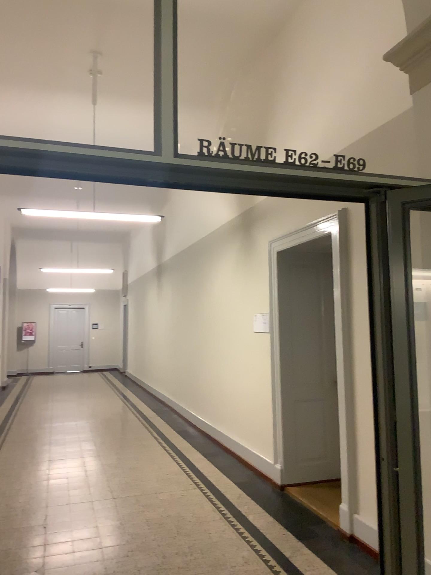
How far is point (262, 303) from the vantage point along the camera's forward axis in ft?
16.0

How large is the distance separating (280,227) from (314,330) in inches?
45.1

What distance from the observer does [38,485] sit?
4.69 m

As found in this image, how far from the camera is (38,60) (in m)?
1.52

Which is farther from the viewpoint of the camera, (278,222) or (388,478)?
(278,222)

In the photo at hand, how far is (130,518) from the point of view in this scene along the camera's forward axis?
12.9ft

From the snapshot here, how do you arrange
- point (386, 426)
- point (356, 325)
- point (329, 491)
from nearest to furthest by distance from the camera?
point (386, 426) → point (356, 325) → point (329, 491)

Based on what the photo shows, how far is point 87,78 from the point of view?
5.17ft

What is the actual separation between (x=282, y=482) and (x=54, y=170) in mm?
4072

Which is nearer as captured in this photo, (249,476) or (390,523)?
(390,523)

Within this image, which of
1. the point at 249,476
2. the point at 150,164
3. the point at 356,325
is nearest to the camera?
the point at 150,164

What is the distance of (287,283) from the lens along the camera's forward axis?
4.89m

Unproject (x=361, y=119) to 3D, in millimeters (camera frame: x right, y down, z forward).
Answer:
(1100, -1215, 3574)

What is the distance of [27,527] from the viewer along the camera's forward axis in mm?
3779

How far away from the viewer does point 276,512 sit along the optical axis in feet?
13.4

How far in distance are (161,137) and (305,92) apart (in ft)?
10.7

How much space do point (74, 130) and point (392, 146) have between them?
2.43 metres

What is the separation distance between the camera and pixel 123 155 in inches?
61.4

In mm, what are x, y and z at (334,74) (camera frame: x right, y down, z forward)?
(992, -1713, 3947)

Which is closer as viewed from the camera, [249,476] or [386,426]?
[386,426]

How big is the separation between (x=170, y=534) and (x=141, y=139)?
316cm

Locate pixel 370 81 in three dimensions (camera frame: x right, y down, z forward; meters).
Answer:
(1.13, -1.46, 3.47)

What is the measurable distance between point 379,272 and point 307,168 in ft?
1.55
